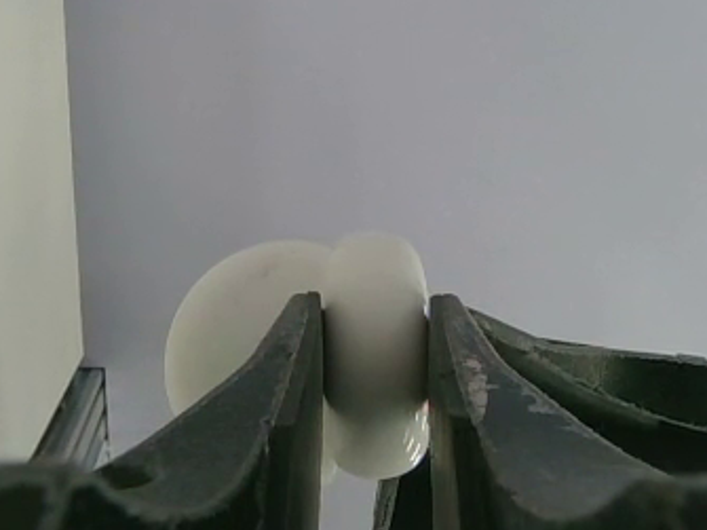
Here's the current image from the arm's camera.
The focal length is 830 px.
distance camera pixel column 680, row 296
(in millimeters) Roughly 858 mm.
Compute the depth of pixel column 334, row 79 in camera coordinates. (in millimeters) About 756 mm.
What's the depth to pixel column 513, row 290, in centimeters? Its depth is about 83.8 cm.
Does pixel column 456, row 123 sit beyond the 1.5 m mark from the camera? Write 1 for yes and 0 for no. 0
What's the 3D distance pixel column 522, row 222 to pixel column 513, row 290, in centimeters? Roughly 7.1 cm in a straight line.
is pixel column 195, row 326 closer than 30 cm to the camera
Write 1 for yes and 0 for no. 1
